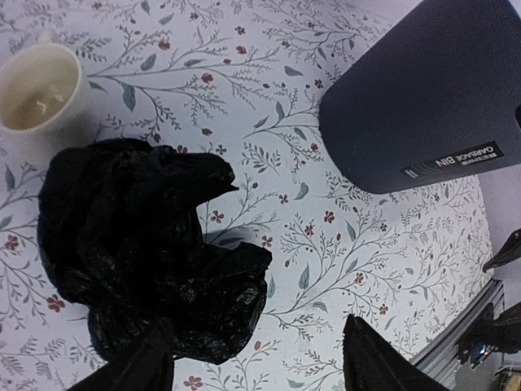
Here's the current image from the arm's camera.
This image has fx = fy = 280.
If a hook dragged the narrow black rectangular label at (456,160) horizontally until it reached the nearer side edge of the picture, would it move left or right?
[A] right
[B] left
[A] right
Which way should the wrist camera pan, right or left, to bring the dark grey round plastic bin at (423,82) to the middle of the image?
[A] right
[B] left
[A] right
